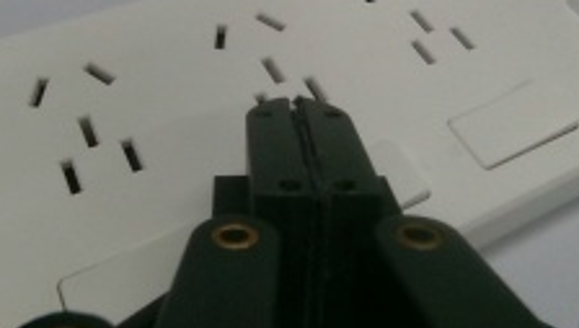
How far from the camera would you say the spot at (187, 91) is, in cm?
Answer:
12.4 centimeters.
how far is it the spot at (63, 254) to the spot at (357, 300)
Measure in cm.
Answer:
5.4 centimeters.
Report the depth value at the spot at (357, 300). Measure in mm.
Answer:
83 millimeters.
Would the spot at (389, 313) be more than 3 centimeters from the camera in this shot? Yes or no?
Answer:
Yes.
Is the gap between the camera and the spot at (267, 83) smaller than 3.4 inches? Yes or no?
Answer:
No.
